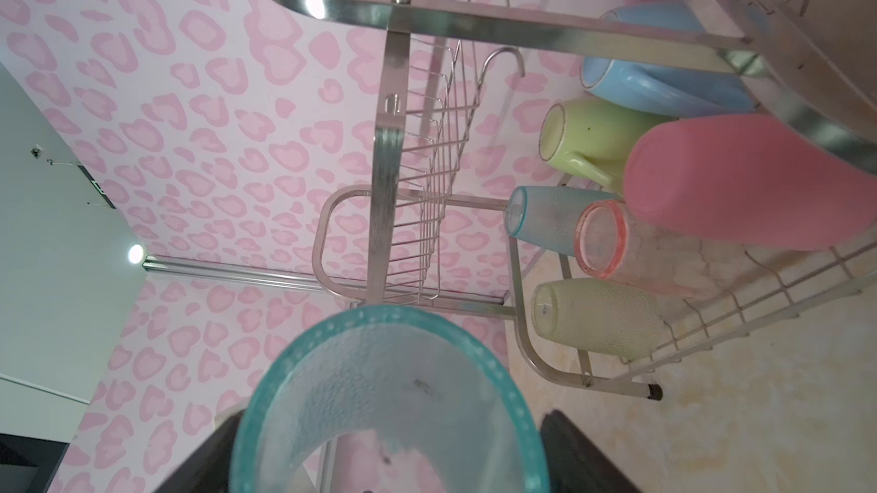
> Which side of the image centre is crowded by the dish rack at 798,83, left or right?
right
> Gust hitting the dish rack at 798,83 on its outward-facing side: would it move left or right in the photo?
left
